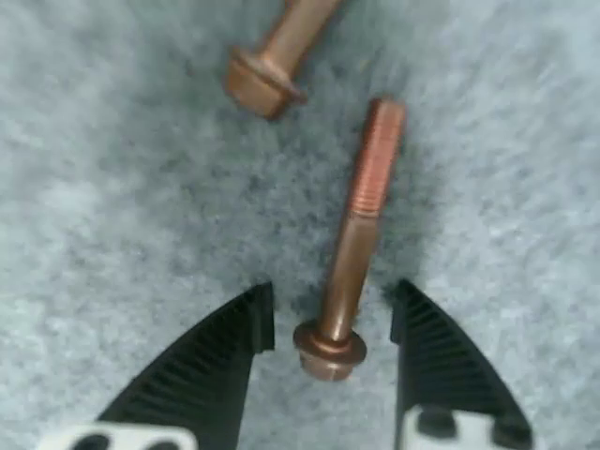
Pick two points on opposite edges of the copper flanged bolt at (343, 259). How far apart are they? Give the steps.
Physical span ≈ 6.8 cm
Edges: (324, 380), (366, 122)
Span in the image = √((366 − 324)² + (380 − 122)²) = 261 px
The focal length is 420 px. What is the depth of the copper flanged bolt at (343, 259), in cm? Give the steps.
Depth = focal length × physical span ÷ span in the image = 420 × 6.8 ÷ 261 = 10.9 cm
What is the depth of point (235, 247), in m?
0.117
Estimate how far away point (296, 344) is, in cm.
11.5
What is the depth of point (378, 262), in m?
0.119
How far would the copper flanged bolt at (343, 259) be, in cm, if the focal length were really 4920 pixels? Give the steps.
Depth = focal length × physical span ÷ span in the image = 4920 × 6.8 ÷ 261 = 128.2 cm
